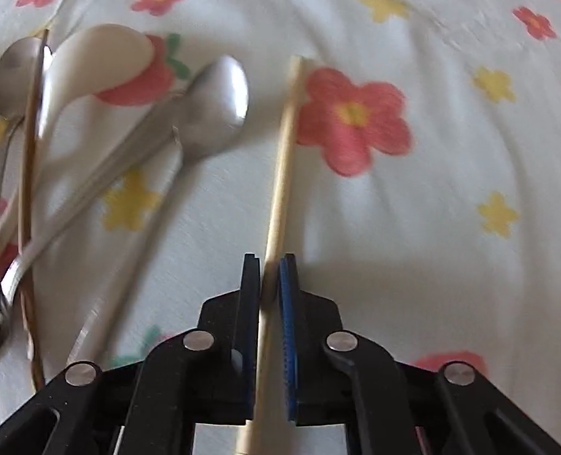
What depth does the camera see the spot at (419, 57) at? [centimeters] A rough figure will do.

17 centimeters

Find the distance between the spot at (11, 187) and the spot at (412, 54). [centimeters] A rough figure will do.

21 centimeters

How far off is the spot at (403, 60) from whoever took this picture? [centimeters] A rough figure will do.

17 centimeters

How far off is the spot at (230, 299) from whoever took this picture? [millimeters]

101 millimeters

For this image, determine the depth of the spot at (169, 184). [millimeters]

143 millimeters

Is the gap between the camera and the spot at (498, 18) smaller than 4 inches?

no

